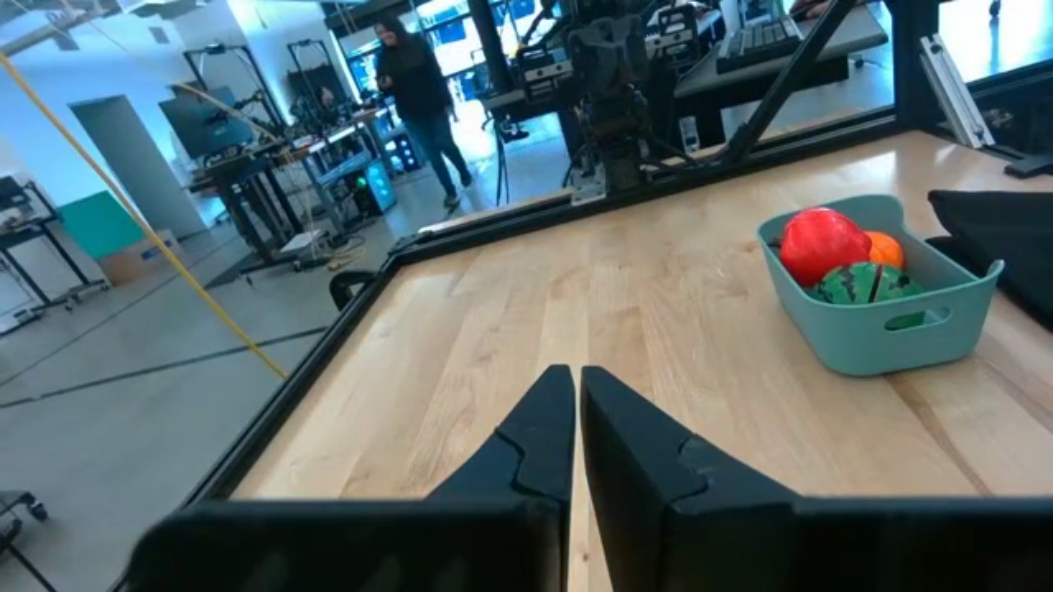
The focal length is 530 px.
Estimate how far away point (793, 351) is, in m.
0.38
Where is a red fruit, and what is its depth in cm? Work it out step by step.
Pixel: (825, 239)
Opposite edges: (781, 261), (855, 225)
Apparent size = √((855 − 781)² + (261 − 225)²) = 82 px
Real size ≈ 5.4 cm
Depth = focal length × real size ÷ apparent size = 530 × 5.4 ÷ 82 = 34.9 cm
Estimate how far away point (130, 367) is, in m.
3.77
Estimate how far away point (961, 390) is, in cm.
29.8
